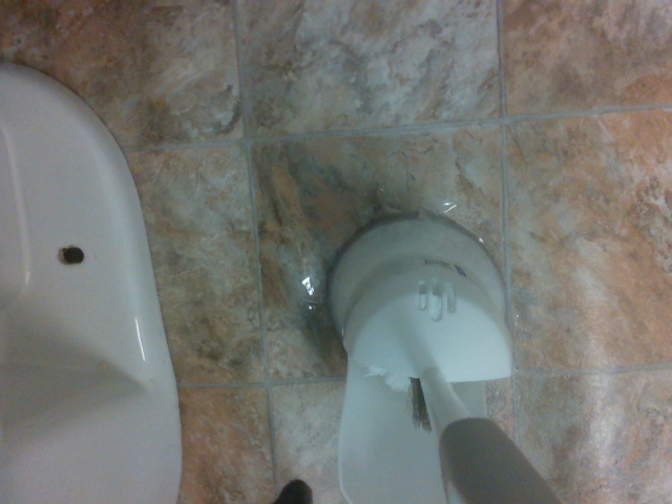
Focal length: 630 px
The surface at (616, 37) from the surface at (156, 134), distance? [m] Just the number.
0.360
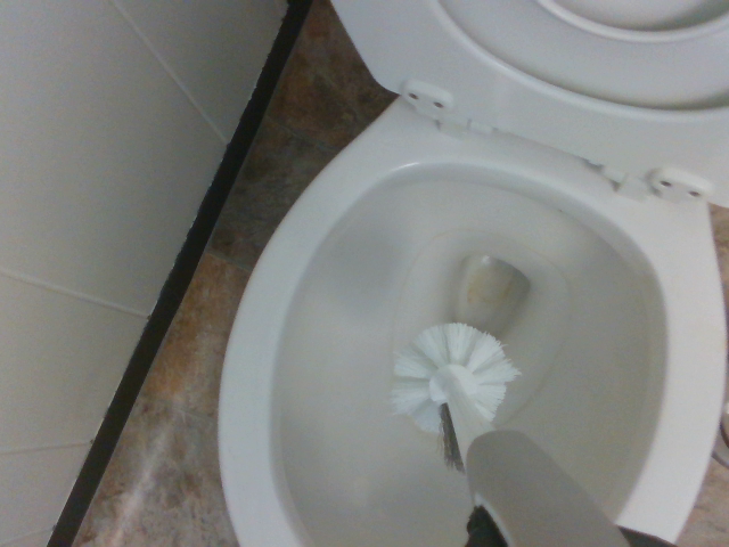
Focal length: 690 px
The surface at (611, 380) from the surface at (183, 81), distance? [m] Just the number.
0.506
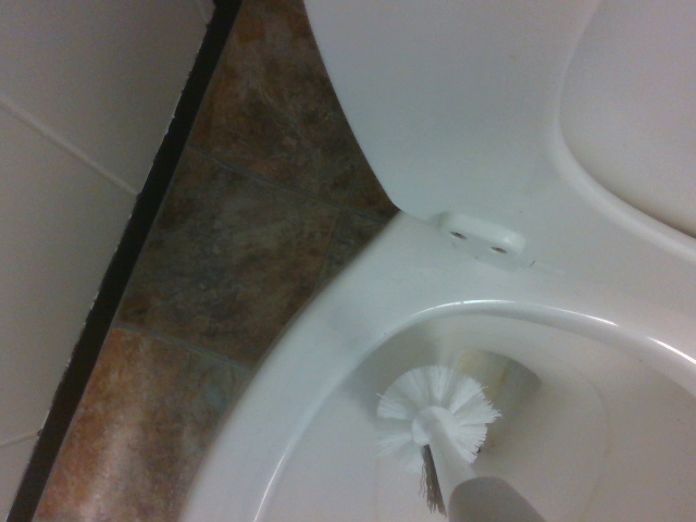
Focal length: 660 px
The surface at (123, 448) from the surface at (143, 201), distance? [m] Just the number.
0.226
